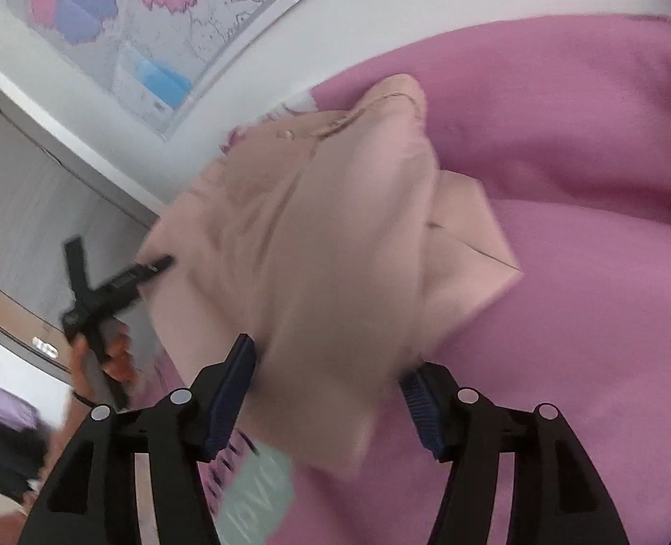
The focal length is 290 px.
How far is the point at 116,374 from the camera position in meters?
0.264

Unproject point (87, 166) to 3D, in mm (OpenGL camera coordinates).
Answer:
(-1071, 462, -874)

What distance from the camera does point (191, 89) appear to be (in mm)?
305

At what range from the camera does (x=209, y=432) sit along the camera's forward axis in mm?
63

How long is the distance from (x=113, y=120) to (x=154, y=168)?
23.5 centimetres

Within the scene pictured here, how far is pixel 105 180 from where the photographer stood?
96.0 centimetres

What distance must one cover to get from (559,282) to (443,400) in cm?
8.4

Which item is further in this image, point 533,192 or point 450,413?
point 533,192

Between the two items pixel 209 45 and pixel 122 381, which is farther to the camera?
pixel 122 381

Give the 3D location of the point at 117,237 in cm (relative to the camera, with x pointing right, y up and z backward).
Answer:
(-97.2, 15.5, -104.9)

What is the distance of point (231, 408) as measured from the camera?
83 mm

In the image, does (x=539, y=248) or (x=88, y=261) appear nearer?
(x=539, y=248)

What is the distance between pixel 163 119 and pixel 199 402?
53.1cm

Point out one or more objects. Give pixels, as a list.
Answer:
- pink bed cover (583, 173)
- peach garment (322, 254)

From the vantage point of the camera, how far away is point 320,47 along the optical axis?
0.193m

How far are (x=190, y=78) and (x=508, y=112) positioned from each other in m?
0.356

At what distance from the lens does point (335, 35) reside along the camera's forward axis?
176 millimetres

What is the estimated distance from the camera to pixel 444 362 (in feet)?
0.426
